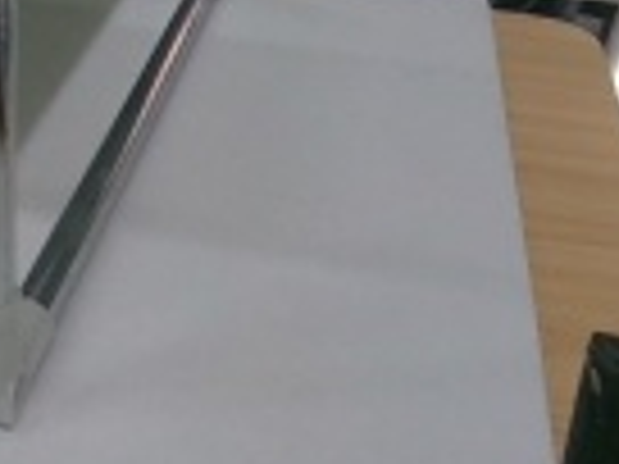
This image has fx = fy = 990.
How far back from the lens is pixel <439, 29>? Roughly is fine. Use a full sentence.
Along the camera's viewing axis, pixel <439, 29> is 15 in out.
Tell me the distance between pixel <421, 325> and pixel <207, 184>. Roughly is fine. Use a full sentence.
Going straight from pixel <421, 325> to pixel <207, 184> covers 3 in.
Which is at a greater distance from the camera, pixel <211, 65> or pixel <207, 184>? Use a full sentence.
Of the pair pixel <211, 65> and pixel <207, 184>, the one farther out is pixel <211, 65>.
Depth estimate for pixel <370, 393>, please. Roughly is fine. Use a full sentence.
Pixel <370, 393> sits 8 in from the camera.
